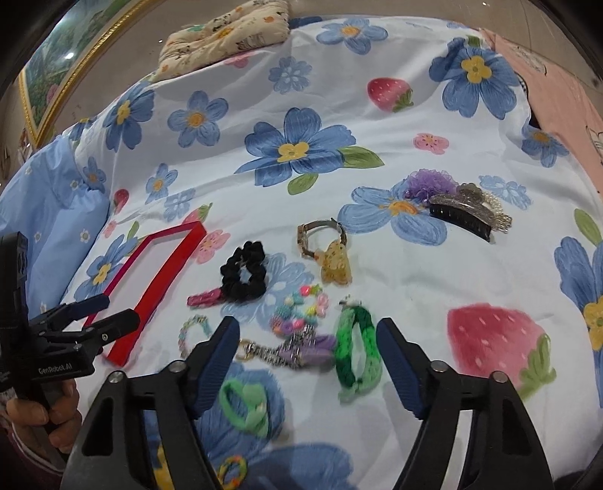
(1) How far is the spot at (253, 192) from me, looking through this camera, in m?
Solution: 0.429 m.
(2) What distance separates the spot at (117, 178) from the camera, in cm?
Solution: 59.5 cm.
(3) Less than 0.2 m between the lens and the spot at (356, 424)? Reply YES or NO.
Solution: YES.
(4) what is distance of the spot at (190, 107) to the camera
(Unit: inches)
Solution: 18.7 in.
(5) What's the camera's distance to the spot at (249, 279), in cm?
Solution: 26.4 cm.
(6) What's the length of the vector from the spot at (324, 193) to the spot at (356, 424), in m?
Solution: 0.320 m.
